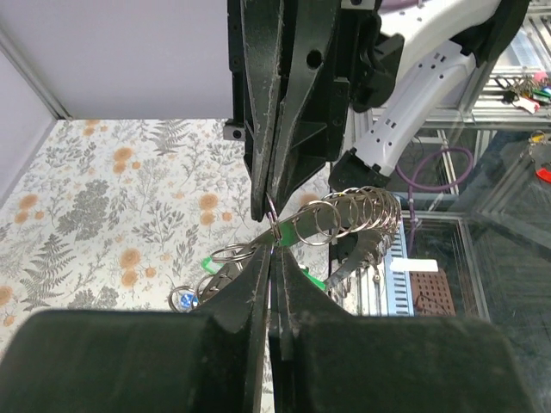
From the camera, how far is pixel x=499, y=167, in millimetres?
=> 668
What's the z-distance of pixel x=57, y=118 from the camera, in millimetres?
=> 886
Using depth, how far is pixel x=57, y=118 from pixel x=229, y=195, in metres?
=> 0.575
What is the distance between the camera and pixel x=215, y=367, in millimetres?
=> 38
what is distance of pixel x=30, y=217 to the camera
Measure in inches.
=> 27.4
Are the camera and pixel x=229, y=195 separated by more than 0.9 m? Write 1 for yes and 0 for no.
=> 0
